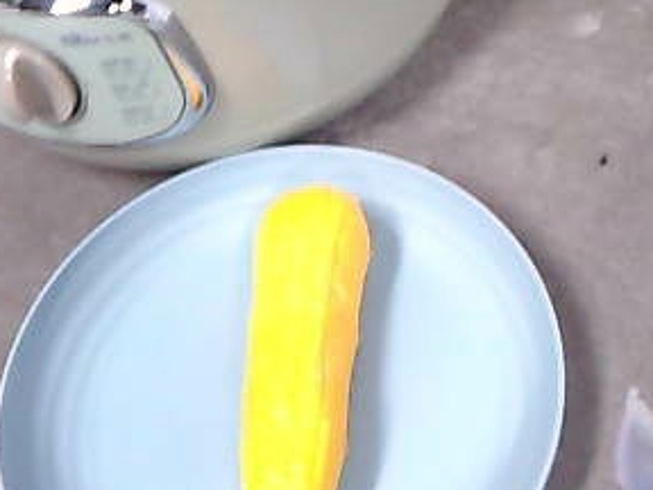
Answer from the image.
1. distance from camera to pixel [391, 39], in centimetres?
40.9 cm.
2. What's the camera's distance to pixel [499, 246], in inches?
Estimated at 14.8 in.
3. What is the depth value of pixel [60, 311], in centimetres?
Approximately 39.9 cm.
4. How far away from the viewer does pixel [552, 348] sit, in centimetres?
That's 34.8 cm.
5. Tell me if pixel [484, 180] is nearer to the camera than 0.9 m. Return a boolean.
true
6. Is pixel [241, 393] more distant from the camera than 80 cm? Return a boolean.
false
